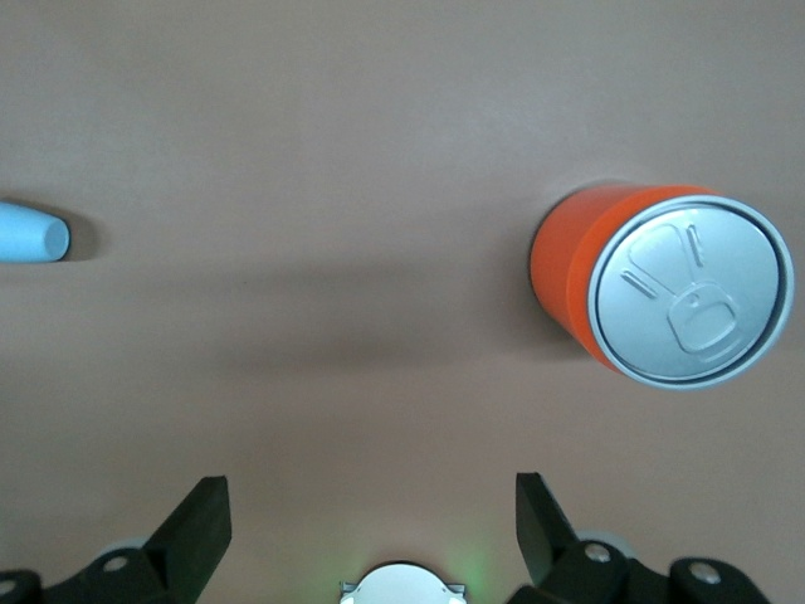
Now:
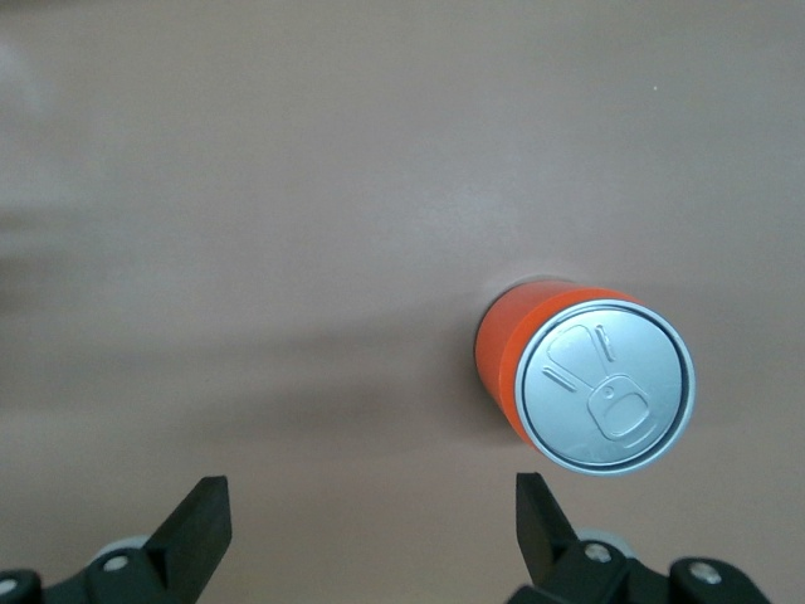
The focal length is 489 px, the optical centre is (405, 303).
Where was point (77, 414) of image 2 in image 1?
[116, 317]
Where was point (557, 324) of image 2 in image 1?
[642, 223]
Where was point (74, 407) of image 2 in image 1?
[113, 309]
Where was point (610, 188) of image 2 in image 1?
[698, 77]
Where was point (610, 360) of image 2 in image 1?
[699, 265]
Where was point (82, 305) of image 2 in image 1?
[114, 203]
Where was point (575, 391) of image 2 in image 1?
[655, 299]
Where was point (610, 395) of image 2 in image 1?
[694, 304]
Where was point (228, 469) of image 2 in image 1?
[269, 376]
